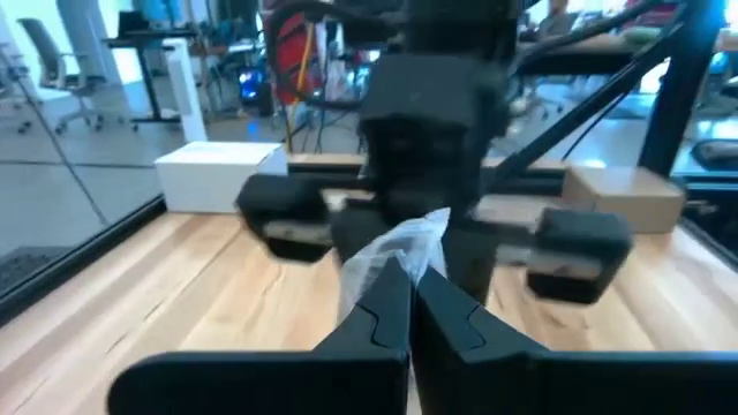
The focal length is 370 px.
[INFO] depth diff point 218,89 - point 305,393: 405cm.
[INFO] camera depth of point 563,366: 3cm.
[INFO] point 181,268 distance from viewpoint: 43cm.
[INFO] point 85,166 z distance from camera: 297cm.
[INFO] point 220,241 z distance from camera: 48cm.
